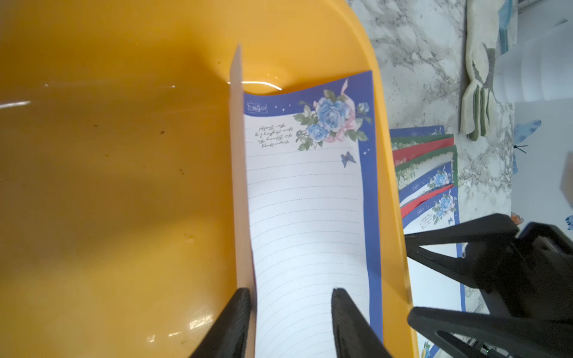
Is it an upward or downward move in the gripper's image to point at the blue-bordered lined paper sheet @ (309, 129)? up
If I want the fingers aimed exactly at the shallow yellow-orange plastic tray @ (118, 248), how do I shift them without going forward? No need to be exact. left: 10 centimeters; up: 1 centimeter
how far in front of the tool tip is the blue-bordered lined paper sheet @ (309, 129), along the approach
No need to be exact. 8 centimeters
